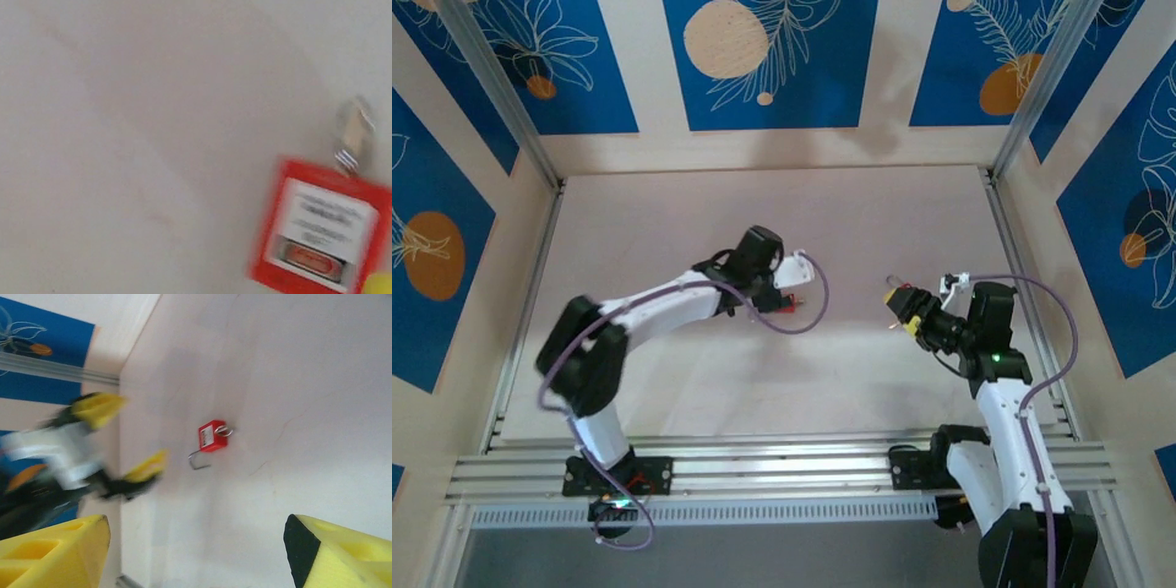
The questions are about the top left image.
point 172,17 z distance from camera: 22.1 cm
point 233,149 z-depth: 20.8 cm
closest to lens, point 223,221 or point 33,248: point 223,221
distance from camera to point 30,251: 24.7 cm
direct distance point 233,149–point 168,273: 6.0 cm
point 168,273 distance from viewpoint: 21.7 cm
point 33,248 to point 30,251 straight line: 0.3 cm
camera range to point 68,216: 23.9 cm
